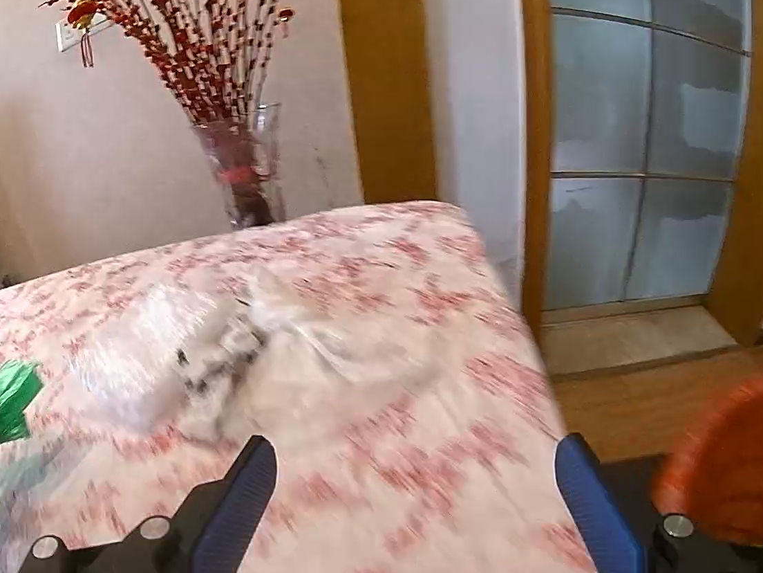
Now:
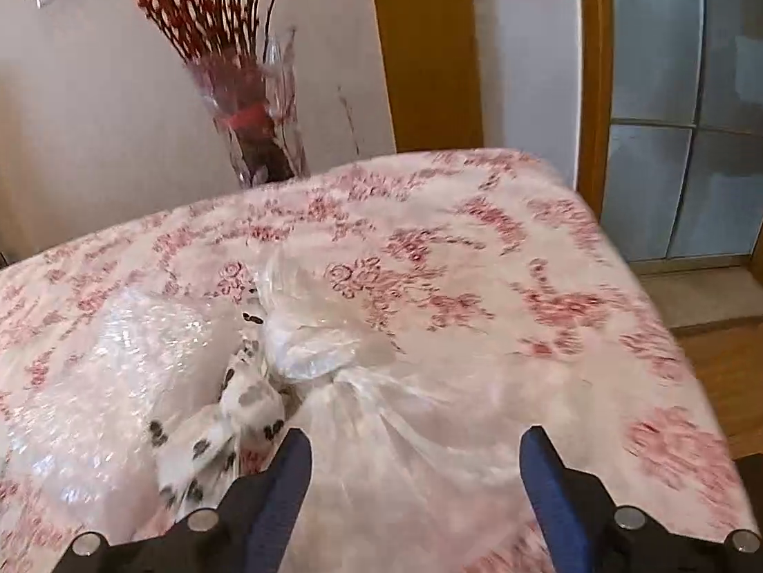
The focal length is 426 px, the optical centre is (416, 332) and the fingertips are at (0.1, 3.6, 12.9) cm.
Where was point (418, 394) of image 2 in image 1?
[337, 336]
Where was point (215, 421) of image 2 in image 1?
[218, 350]
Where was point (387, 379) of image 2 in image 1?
[319, 328]
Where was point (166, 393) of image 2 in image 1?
[188, 337]
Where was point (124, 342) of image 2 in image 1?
[159, 312]
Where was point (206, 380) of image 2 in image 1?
[213, 330]
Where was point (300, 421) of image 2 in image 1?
[267, 351]
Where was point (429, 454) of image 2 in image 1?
[336, 363]
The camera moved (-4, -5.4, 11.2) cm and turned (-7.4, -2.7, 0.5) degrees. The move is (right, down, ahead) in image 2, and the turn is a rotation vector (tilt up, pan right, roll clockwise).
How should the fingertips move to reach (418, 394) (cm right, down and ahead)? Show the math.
In image 1: (337, 336)
Lens distortion: small
With the camera's turn undone = (337, 336) rotated by (7.4, 2.7, -0.5) degrees = (357, 282)
Parallax in y = 282 − 394 = -112 px
Pixels from centre = 282 − 332 = -50 px
Depth = (focal length × move down − pixels from centre × move ahead) / parallax = (426 × (-5.4) − (-50) × 11.2) / (-112) = (-2300.4 − (-560)) / (-112) = -1740.4 / (-112) = 15.5 cm
Right of the camera = (x − centre x) × depth / focal length = (418 − 416) × 15.5 / 426 = 0.1 cm
Down from the camera = (y − centre y) × depth / focal length = (394 − 332) × 15.5 / 426 = 2.3 cm
From the fingertips = (right, down, depth) − fingertips = (0.1, 2.3, 15.5) − (0.1, 3.6, 12.9) = (0.0, -1.3, 2.6) cm
Between the fingers? no
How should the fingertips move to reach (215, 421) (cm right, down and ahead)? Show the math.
In image 1: (218, 350)
Lens distortion: significant, but it mostly cancels in the depth
With the camera's turn undone = (218, 350) rotated by (7.4, 2.7, -0.5) degrees = (241, 297)
Parallax in y = 297 − 421 = -124 px
Pixels from centre = 297 − 332 = -35 px
Depth = (focal length × move down − pixels from centre × move ahead) / parallax = (426 × (-5.4) − (-35) × 11.2) / (-124) = (-2300.4 − (-392)) / (-124) = -1908.4 / (-124) = 15.4 cm
Right of the camera ≈ -8.1 cm
Down from the camera ≈ 3.6 cm
From the fingertips = (right, down, depth) − fingertips = (-8.1, 3.6, 15.4) − (0.1, 3.6, 12.9) = (-8.2, 0.0, 2.5) cm
Between the fingers? no
